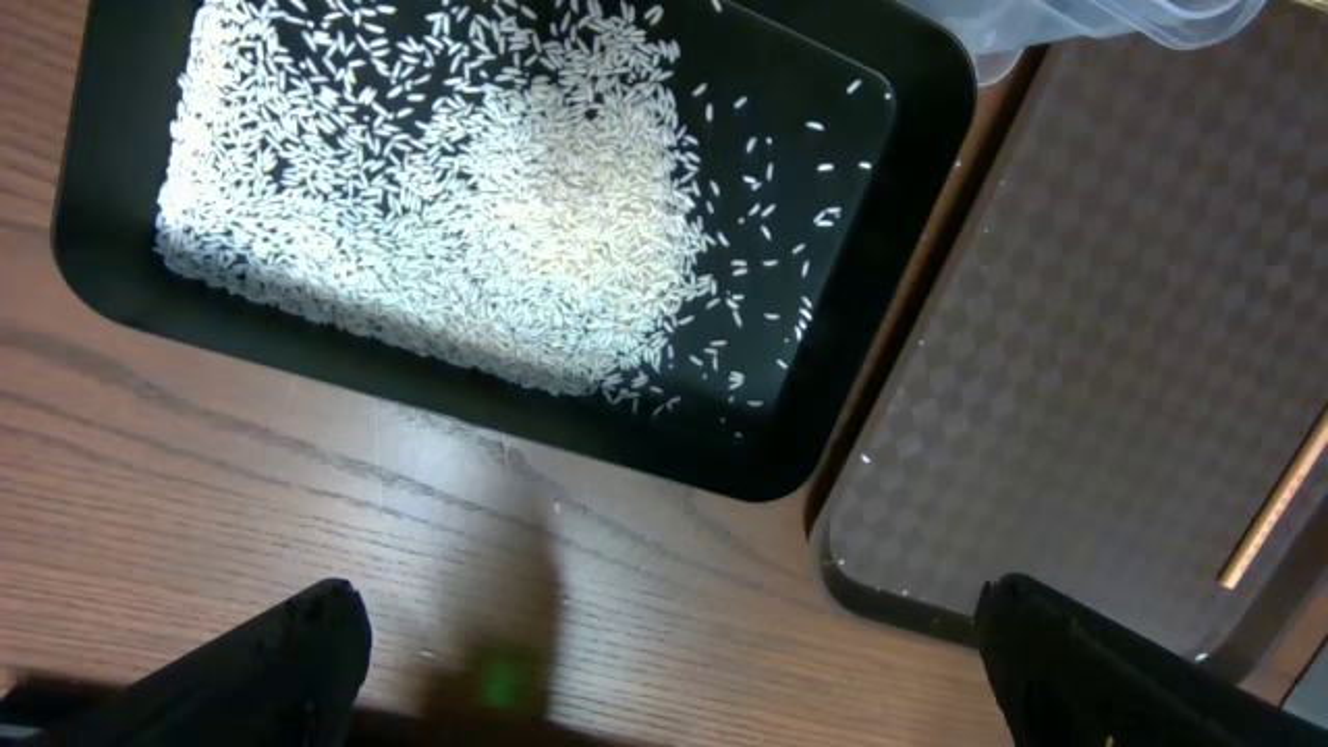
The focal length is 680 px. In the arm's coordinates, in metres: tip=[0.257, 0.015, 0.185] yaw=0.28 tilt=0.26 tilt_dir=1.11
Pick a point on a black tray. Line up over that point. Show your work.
Black tray: at (758, 44)
Spot straight below the gripper: (584, 335)
Error right in the image ≈ 0.069 m
Error up in the image ≈ 0.112 m
Image right, in the arm's axes = (cos(yaw), sin(yaw)) = (cos(0.28), sin(0.28)) = (0.961, 0.276)
Image up, in the arm's axes = (-sin(yaw), cos(yaw)) = (-0.276, 0.961)
Move = error right × image right + error up × image up = 0.069 × (0.961, 0.276) + 0.112 × (-0.276, 0.961) = (0.035, 0.127) m
New position = tip + move = (0.257, 0.015) + (0.035, 0.127) = (0.292, 0.142) m
Length of the move = √(0.035² + 0.127²) = 0.132 m
Lined up before the move (within 0.02 m)? 0.132 ≥ 0.02, so no
